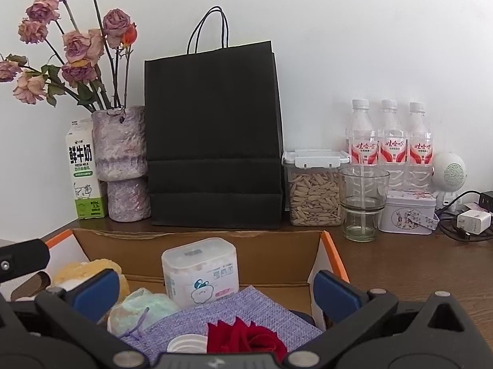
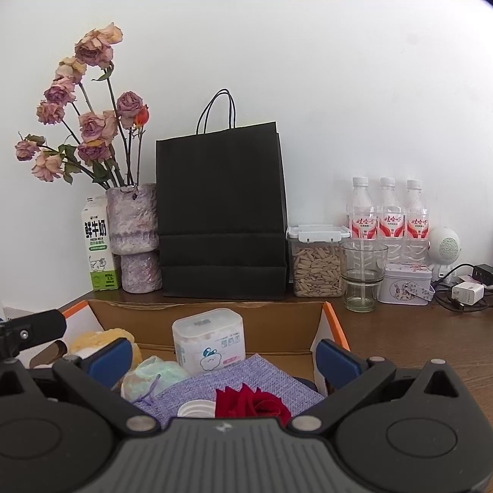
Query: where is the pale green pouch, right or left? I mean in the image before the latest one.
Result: Left
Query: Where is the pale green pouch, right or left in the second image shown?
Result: Left
